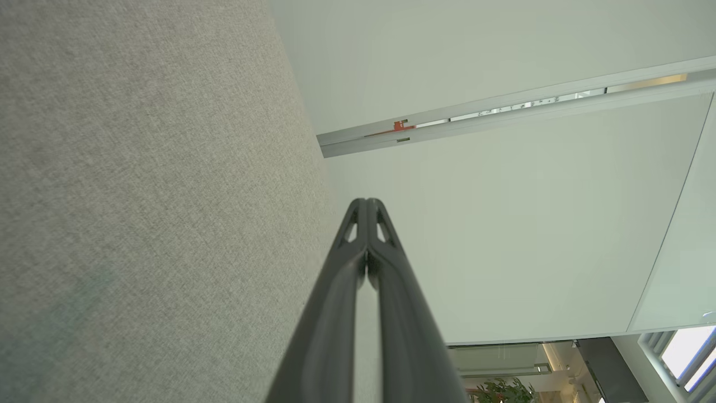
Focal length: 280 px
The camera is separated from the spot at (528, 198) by 0.739 m.
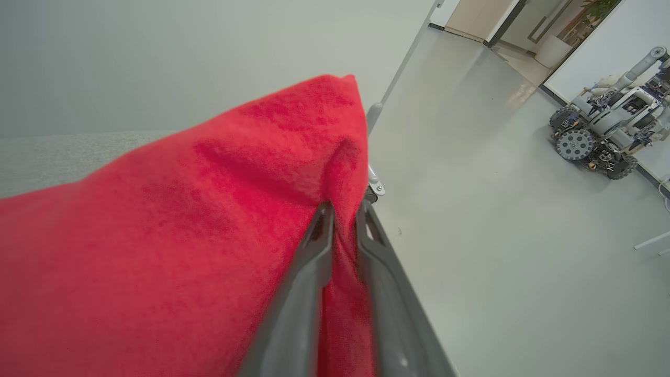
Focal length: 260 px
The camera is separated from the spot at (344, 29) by 0.540 m.
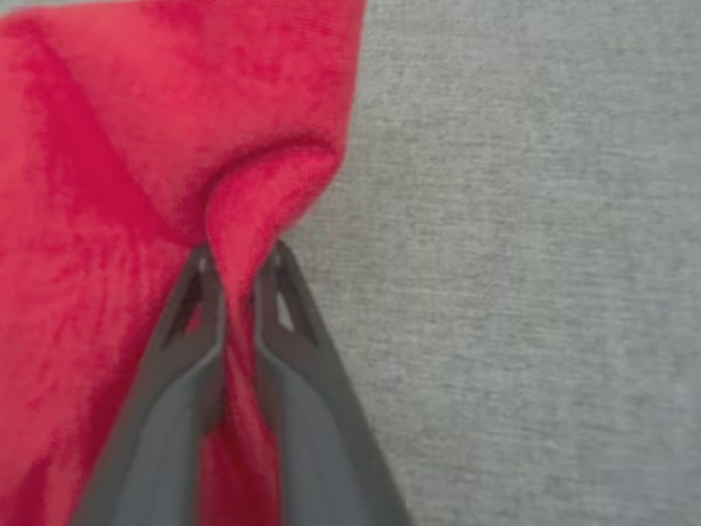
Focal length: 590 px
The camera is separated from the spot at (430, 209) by 0.142 m.
